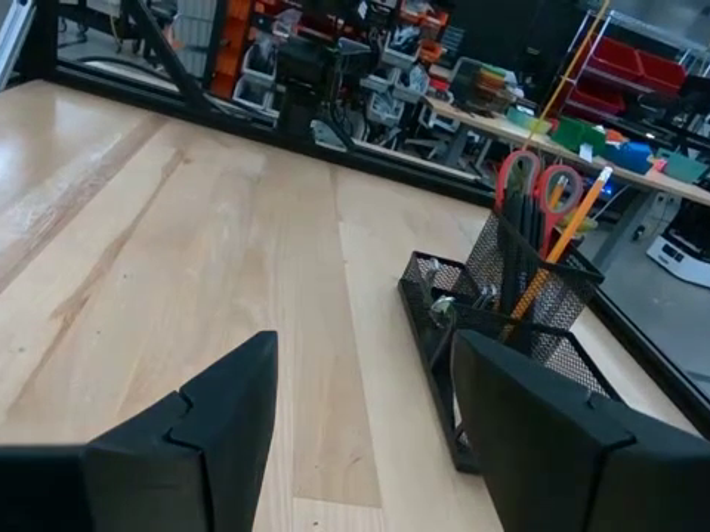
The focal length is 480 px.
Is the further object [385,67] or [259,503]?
[385,67]

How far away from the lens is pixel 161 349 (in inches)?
11.22

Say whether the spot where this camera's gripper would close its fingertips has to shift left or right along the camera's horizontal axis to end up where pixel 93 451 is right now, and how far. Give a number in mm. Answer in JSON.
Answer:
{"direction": "left", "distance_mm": 21}

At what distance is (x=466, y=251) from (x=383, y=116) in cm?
176.3

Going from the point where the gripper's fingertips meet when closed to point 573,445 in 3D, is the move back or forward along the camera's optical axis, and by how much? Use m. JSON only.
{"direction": "back", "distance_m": 0.044}

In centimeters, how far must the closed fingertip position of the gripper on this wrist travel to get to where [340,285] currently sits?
31.5

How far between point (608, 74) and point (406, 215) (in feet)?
13.632

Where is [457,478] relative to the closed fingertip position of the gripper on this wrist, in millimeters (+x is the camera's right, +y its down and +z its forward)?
(58, 105, 174)

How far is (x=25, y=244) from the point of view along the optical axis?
321 millimetres

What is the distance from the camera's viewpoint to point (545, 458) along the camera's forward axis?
7.2 centimetres

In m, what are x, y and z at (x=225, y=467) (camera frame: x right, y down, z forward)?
(-0.018, 0.029, 0.066)

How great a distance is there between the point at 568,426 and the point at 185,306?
0.982 feet

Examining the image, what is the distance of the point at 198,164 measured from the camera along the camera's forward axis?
0.549 metres

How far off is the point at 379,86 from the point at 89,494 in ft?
7.459

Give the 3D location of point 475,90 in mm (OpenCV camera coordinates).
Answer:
(640, -939, 2611)

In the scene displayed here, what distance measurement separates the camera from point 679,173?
9.692 feet

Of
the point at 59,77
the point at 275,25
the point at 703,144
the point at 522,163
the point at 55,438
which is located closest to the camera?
the point at 55,438

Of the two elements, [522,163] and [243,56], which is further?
[243,56]

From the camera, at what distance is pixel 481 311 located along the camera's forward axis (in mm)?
350

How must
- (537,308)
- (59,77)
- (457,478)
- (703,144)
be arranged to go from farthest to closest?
(703,144)
(59,77)
(537,308)
(457,478)

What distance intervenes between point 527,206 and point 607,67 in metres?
4.326

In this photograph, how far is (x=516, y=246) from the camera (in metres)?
0.377

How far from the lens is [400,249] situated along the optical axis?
21.07 inches

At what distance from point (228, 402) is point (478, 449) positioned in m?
0.051

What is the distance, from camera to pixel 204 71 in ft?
7.745

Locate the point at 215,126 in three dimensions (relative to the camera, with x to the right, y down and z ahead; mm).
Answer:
(-202, -202, 675)
